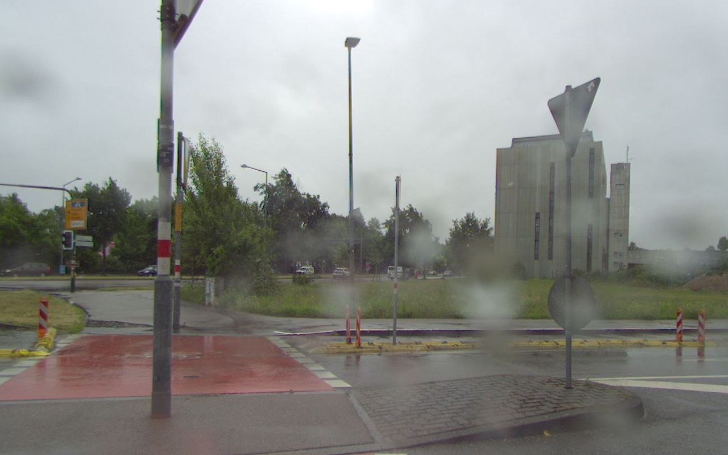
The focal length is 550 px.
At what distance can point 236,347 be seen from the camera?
20.9m

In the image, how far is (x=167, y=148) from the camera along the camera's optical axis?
478 cm

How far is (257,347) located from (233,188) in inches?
244

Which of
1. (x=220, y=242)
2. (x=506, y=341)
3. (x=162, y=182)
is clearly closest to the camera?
(x=162, y=182)

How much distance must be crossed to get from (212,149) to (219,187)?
1.53 m

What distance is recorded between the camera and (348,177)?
17257 millimetres

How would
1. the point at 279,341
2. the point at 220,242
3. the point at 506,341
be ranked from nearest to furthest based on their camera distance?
the point at 506,341
the point at 279,341
the point at 220,242

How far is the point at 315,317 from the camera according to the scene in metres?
16.0

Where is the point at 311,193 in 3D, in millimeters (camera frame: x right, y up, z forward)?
(-5167, 3203, 54025)

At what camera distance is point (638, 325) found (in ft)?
51.3

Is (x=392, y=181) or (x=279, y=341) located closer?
(x=392, y=181)

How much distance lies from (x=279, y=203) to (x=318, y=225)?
422 cm

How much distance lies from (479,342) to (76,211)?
24555 millimetres

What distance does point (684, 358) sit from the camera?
1287 centimetres

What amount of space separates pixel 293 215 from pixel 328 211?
15.9ft

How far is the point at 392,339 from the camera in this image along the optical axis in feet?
35.2

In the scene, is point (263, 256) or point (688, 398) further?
point (263, 256)

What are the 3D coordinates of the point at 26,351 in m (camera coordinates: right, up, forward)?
(-5.13, -1.81, 8.14)

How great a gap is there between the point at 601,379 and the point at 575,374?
12.5 inches

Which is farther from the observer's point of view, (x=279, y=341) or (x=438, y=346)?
(x=279, y=341)

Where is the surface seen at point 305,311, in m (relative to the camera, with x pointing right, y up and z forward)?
(-1.72, -2.35, 15.97)

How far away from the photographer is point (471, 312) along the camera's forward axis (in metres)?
16.6

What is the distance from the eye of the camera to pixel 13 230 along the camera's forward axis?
54.9 metres
